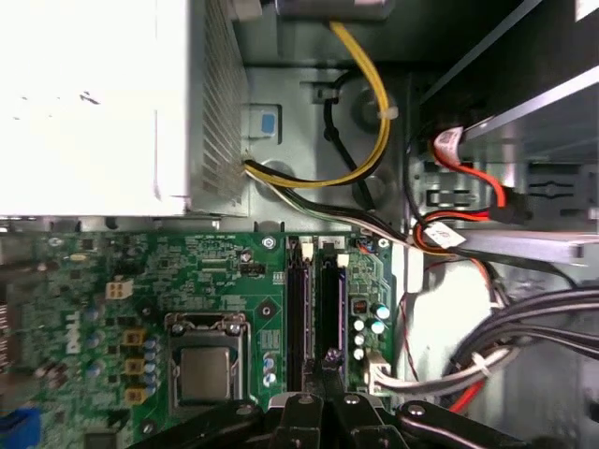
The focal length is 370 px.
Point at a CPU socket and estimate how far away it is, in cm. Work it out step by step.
Pixel: (209, 343)
Opposite edges: (171, 364), (249, 362)
Span in the image = √((249 - 171)² + (364 - 362)²) = 78 px
True span ≈ 4.8 cm
Distance from the camera = focal length × true span / span in the image = 370 × 4.8 / 78 = 22.8 cm
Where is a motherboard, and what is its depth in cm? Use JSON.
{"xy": [134, 331], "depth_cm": 22.4}
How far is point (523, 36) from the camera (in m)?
0.134
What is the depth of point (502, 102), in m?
0.148
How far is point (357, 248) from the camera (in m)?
0.235
